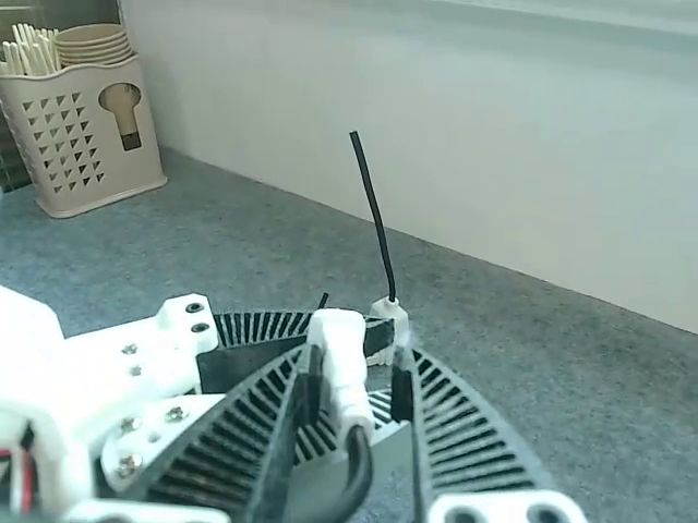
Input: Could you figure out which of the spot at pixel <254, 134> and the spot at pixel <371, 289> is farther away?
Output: My answer is the spot at pixel <254, 134>.
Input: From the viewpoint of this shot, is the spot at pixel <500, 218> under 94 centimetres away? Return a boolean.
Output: true
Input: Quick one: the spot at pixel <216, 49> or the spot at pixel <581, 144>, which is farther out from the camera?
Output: I think the spot at pixel <216, 49>.
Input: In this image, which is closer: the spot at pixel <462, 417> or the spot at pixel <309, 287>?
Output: the spot at pixel <462, 417>
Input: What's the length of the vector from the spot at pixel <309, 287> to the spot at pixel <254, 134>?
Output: I get 26.2 centimetres.
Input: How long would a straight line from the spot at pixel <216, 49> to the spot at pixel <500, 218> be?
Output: Roughly 41.3 centimetres.
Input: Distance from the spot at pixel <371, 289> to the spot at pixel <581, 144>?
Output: Just about 24.7 centimetres.
